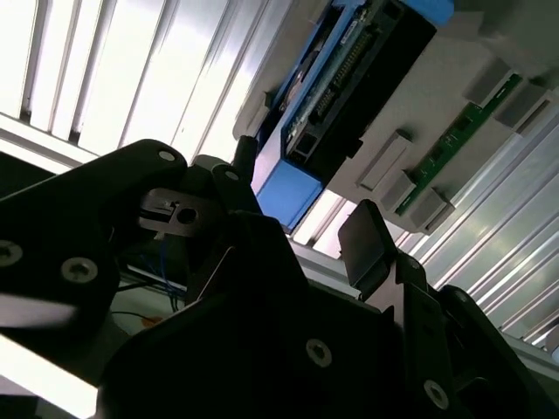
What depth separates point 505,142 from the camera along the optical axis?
30.2cm

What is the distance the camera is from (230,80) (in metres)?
0.273

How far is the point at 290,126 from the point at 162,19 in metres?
0.162

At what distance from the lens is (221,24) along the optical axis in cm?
25.2

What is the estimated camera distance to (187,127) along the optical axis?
29.2 cm

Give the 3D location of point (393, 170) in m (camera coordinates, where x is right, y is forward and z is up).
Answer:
(0.099, 0.298, 0.032)

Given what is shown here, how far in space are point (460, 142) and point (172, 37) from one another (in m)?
0.234

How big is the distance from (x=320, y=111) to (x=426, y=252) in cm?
28.2

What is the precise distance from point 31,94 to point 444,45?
0.325m

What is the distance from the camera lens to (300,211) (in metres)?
0.151

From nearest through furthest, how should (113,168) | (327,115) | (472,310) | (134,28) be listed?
(113,168), (472,310), (327,115), (134,28)

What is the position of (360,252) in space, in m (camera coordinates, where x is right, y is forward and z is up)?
(0.032, 0.137, -0.018)

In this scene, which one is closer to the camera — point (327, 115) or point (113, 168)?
point (113, 168)

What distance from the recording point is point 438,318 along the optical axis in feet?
0.301

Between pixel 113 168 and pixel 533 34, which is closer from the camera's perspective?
pixel 113 168

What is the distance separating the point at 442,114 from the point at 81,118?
29.9 centimetres

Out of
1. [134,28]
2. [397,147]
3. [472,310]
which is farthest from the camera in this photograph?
[397,147]

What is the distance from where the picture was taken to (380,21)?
0.388 ft

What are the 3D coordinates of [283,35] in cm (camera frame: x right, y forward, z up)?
(0.3, 25.2, 12.6)

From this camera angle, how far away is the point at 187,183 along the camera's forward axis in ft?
0.349

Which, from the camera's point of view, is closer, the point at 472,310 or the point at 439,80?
the point at 472,310

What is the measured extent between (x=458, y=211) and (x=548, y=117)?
4.21 inches

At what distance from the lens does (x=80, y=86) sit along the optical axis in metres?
0.274
